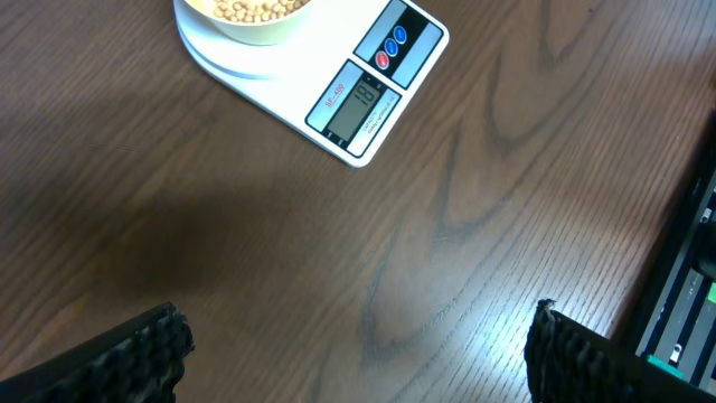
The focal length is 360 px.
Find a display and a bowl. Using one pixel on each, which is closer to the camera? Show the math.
Display: pixel (361, 100), depth ~ 30.3 cm
Bowl: pixel (266, 33), depth ~ 25.4 cm
Depths: 25.4 < 30.3
Closer: bowl
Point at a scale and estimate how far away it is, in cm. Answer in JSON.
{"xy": [333, 80], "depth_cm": 30.1}
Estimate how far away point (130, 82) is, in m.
0.315
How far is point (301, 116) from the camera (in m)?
0.294
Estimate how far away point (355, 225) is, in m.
0.303
